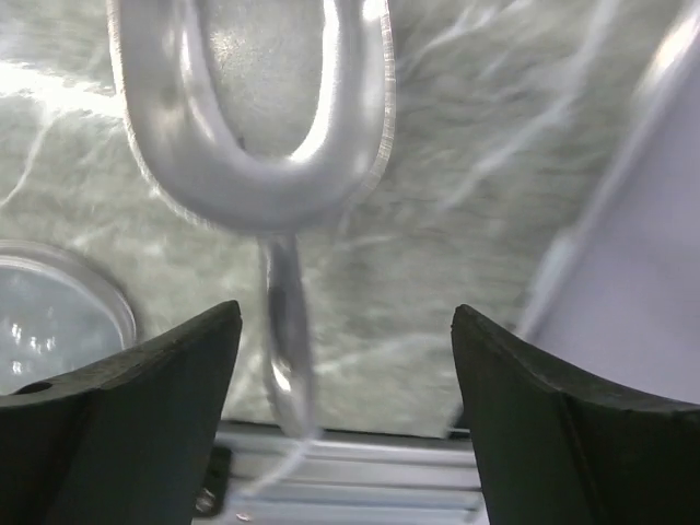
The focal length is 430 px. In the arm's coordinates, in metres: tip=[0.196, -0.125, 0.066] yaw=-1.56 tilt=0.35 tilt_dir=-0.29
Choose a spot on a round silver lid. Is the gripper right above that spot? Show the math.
Round silver lid: at (67, 317)
Spot straight below the gripper: (334, 235)
Offset right in the picture ≈ -0.130 m
Offset up in the picture ≈ -0.036 m
Picture right, in the arm's axes = (cos(yaw), sin(yaw)) = (cos(-1.56), sin(-1.56)) = (0.011, -1.000)
Picture up, in the arm's axes = (-sin(yaw), cos(yaw)) = (1.000, 0.011)
Move = offset right * picture right + offset up * picture up = -0.130 * (0.011, -1.000) + (-0.036) * (1.000, 0.011) = (-0.037, 0.130) m
Target = tip + move = (0.196, -0.125) + (-0.037, 0.130) = (0.159, 0.005) m
Length of the move = sqrt((-0.037)^2 + 0.130^2) = 0.135 m
Lined up (within 0.02 m)? 0.135 >= 0.02, so no
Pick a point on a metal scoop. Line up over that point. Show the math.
Metal scoop: at (188, 152)
Spot straight below the gripper: (334, 235)
Offset right in the picture ≈ -0.057 m
Offset up in the picture ≈ 0.042 m
Picture right, in the arm's axes = (cos(yaw), sin(yaw)) = (cos(-1.56), sin(-1.56)) = (0.011, -1.000)
Picture up, in the arm's axes = (-sin(yaw), cos(yaw)) = (1.000, 0.011)
Move = offset right * picture right + offset up * picture up = -0.057 * (0.011, -1.000) + 0.042 * (1.000, 0.011) = (0.041, 0.057) m
Target = tip + move = (0.196, -0.125) + (0.041, 0.057) = (0.237, -0.068) m
Length of the move = sqrt(0.041^2 + 0.057^2) = 0.070 m
Already lined up (within 0.02 m)? 0.070 >= 0.02, so no
